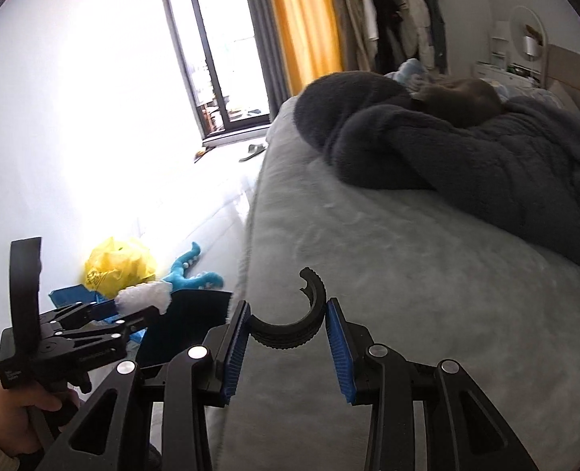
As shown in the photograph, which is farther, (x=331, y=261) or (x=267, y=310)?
(x=331, y=261)

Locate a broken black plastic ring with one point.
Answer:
(294, 328)

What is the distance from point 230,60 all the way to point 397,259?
7.671 ft

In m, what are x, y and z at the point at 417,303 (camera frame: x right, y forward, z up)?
(0.113, 0.193, -0.060)

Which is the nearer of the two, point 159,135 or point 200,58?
point 159,135

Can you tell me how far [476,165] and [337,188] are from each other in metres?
0.212

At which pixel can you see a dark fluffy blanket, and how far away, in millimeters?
(469, 150), 254 millimeters

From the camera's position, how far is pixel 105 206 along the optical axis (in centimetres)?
95.5

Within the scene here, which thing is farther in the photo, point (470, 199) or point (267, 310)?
point (470, 199)

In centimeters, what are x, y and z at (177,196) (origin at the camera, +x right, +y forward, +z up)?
(-73.5, 149.0, 26.0)

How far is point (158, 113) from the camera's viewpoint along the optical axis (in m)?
1.441

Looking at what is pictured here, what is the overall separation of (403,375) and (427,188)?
1.185 feet

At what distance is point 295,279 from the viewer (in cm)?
24.1

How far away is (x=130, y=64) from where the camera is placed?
1042 mm

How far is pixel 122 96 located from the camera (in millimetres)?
1034

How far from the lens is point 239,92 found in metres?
2.032

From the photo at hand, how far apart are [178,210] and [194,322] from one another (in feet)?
3.265

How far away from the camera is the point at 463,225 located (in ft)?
0.896

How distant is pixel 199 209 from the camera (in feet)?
4.227
